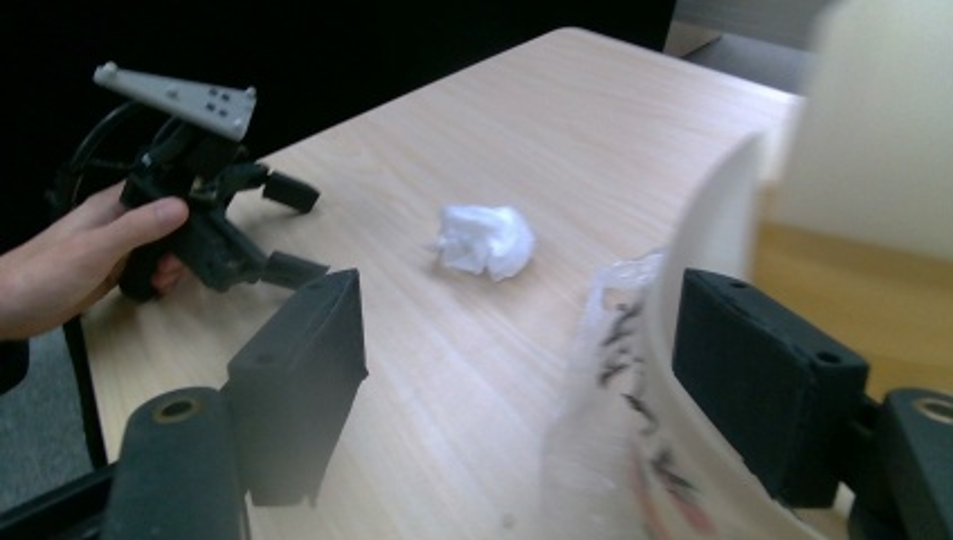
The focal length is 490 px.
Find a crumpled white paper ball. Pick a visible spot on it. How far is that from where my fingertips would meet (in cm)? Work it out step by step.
Where the fingertips would meet: pixel (514, 298), depth ≈ 11.2 cm
Crumpled white paper ball: pixel (484, 239), depth ≈ 30.9 cm
Forward = object depth − fingertip depth = 30.9 − 11.2 = 19.7 cm
Right of the fingertips ≈ -0.3 cm
Down from the fingertips ≈ -2.5 cm
Distance = √(forward² + right² + down²) = √(19.7² + (-0.3)² + (-2.5)²) = 19.9 cm
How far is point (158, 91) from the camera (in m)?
0.26
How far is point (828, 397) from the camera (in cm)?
6.6
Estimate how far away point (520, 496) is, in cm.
23.5
